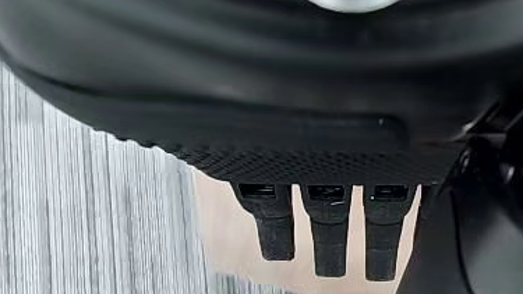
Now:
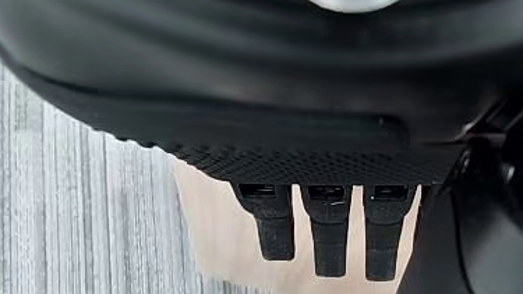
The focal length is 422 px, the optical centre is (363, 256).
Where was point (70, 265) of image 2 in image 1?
[74, 261]
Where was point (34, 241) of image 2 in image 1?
[37, 237]
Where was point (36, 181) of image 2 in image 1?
[39, 176]
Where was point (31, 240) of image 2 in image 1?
[34, 236]
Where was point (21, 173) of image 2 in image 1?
[23, 167]
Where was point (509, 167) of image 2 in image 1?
on the gripper
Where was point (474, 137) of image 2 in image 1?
on the gripper
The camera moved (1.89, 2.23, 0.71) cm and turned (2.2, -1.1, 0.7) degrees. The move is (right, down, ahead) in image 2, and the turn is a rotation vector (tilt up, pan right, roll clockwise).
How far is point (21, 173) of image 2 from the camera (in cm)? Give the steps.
Same point in image 1: (23, 167)
Lens distortion: small
Without the rotation = (23, 167) rotated by (-2.2, 1.1, -0.7) degrees = (38, 189)
Parallax in x = 38 - 21 = 17 px
Pixels from centre = 38 - 363 = -325 px
Depth = (focal length · move right - pixels from centre · move ahead) / parallax = (422 · 1.89 - (-325) · 0.71) / 17 = (797.58 - (-230.75)) / 17 = 1028.33 / 17 = 60.5 cm
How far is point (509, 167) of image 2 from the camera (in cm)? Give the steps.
Same point in image 1: it moves with the camera, so can't triangulate
Depth by eye ≈ 5.8 cm
